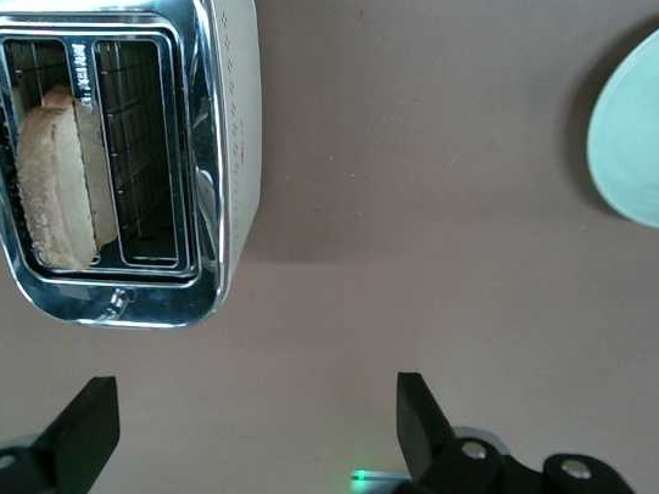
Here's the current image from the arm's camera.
Q: If the gripper moved right, as seen from its wrist camera, would that carry it toward the toaster?
A: No.
Q: If the toaster were slid sideways to the nearer side edge of the photo, which edge would it reach, right or left?
A: Left.
